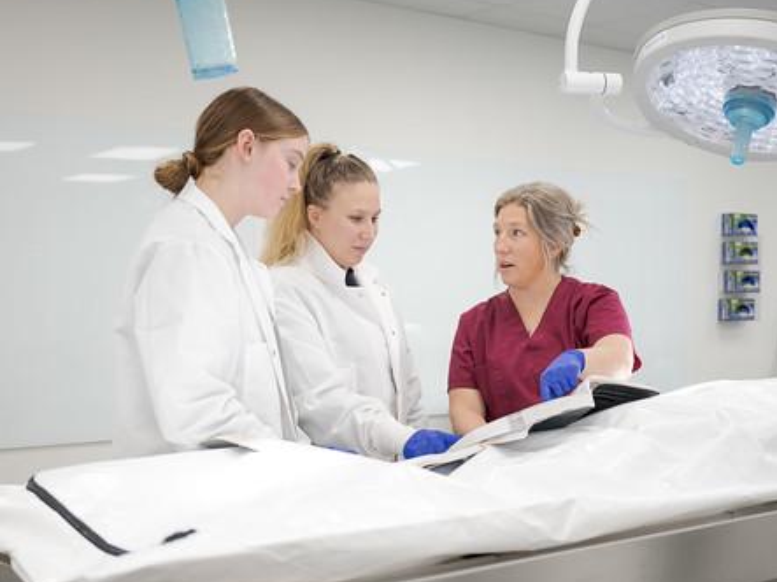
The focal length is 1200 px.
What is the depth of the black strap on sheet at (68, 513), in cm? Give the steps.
Opposite edges: (27, 482), (120, 556)
Actual size: about 13.2 cm
Apparent size = sqrt((120 - 27)^2 + (556 - 482)^2) = 119 px
Distance = focal length * actual size / apparent size = 1200 * 13.2 / 119 = 133.1 cm
